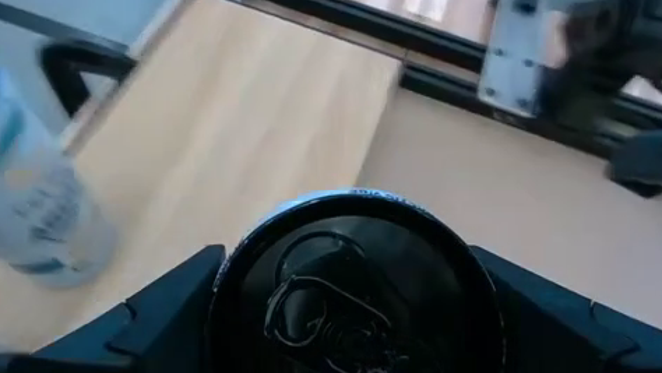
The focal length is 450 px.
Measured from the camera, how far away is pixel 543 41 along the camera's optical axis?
462 mm

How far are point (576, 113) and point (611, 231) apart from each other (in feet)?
0.341

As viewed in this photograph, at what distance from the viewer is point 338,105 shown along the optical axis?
1.212ft

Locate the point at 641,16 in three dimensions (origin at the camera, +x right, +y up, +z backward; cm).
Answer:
(20.8, 11.4, -31.6)

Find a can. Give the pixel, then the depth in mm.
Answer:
(356,313), 82 mm

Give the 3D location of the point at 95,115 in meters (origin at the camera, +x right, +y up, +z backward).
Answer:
(-0.181, 0.055, -0.335)

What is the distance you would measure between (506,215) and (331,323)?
342mm

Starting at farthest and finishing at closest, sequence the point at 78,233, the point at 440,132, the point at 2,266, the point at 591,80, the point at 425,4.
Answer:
the point at 425,4 > the point at 440,132 > the point at 591,80 > the point at 2,266 > the point at 78,233

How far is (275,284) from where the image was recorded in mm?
84

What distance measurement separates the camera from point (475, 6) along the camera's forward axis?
0.504m

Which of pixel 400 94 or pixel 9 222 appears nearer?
pixel 9 222

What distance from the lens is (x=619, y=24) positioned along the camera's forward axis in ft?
1.086

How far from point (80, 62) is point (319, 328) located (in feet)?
1.194

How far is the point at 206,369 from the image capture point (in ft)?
0.274

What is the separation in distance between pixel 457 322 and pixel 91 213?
0.705ft

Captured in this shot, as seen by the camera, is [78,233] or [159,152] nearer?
[78,233]

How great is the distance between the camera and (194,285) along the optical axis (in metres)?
0.081

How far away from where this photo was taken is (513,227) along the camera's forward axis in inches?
15.18
